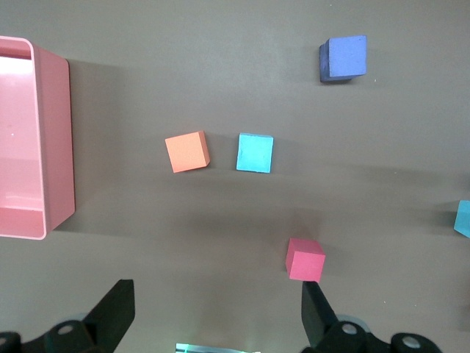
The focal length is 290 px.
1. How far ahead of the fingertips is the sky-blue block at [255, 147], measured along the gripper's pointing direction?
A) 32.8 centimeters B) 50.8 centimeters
A
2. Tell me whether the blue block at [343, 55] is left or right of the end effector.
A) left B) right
B
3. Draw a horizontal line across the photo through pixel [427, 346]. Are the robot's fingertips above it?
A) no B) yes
B
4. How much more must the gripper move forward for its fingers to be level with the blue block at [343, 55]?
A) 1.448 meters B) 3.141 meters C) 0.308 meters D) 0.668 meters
C
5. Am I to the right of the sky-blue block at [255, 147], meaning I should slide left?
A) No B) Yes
A
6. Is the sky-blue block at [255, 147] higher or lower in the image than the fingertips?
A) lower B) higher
B
